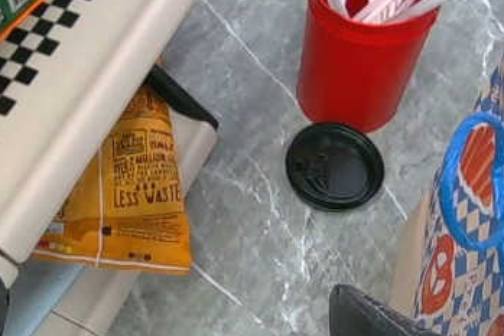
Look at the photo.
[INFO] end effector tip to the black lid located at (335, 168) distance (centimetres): 42
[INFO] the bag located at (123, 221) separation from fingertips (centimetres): 35
